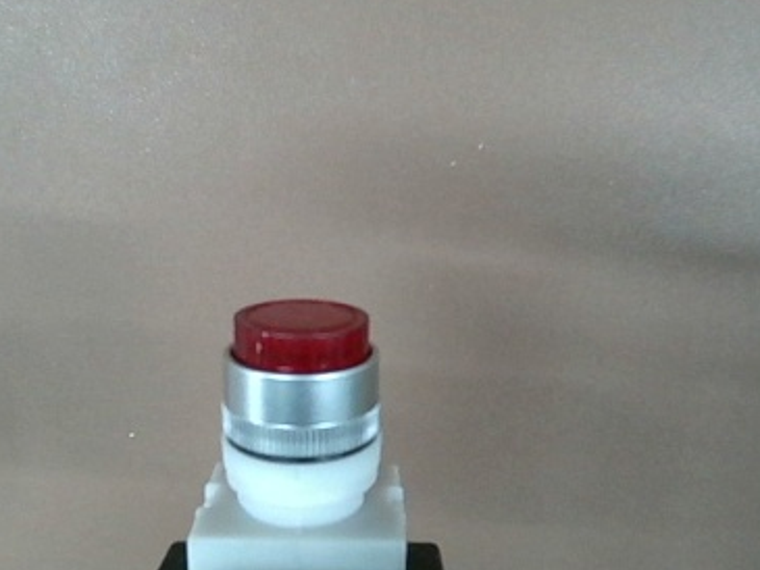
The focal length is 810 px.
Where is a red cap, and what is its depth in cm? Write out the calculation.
Pixel: (284, 335)
Edges: (234, 337), (367, 337)
Apparent span = 367 - 234 = 133 px
Physical span ≈ 2.3 cm
Distance from the camera = focal length · physical span / apparent span = 810 · 2.3 / 133 = 14.0 cm
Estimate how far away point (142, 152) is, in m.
0.248
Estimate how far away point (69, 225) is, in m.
0.253
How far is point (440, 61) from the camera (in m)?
0.243
